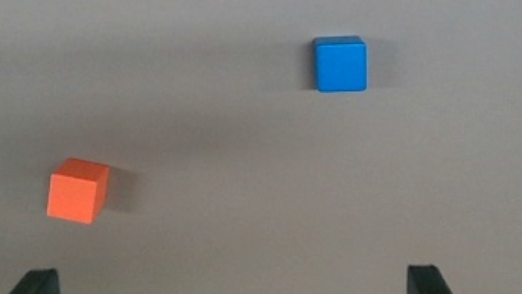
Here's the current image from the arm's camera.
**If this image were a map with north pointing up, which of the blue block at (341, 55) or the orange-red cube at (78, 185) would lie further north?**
The blue block

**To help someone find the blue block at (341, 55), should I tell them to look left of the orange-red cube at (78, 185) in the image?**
No

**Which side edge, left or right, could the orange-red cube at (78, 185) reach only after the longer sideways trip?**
Right

